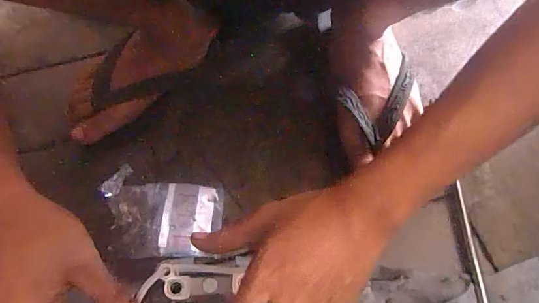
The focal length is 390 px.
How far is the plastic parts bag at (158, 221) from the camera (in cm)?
39.6
